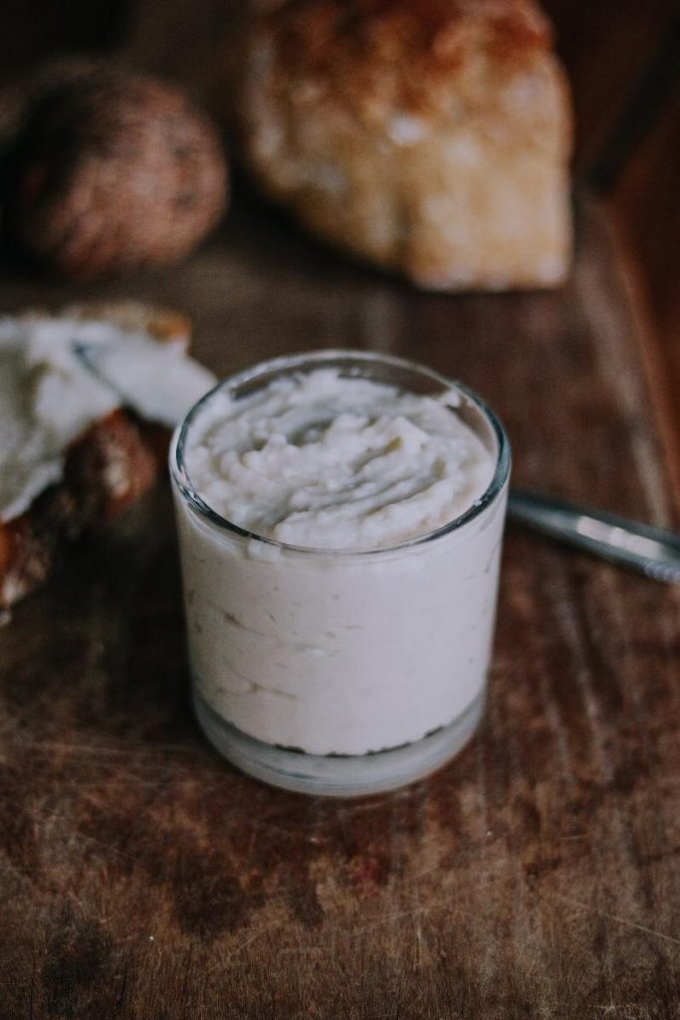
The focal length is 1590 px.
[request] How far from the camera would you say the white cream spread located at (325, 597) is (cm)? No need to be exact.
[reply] Approximately 31 cm.
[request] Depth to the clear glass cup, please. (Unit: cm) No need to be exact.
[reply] Maybe 32 cm.
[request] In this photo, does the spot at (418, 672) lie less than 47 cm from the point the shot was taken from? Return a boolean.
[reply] True
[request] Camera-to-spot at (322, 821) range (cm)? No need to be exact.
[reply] Its depth is about 34 cm.
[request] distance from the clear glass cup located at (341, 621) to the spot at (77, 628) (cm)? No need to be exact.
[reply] About 10 cm apart.
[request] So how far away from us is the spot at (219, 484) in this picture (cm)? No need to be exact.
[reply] 33 cm or so.
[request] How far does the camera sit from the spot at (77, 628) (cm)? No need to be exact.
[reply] The camera is 39 cm from the spot at (77, 628).
